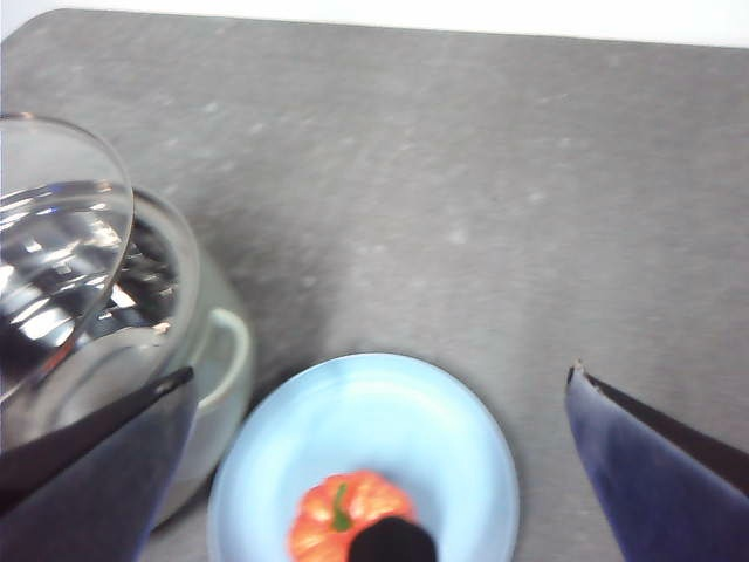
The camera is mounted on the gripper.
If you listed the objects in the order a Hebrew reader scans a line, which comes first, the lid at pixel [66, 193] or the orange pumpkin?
the orange pumpkin
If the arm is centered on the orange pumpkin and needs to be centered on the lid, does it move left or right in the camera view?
left
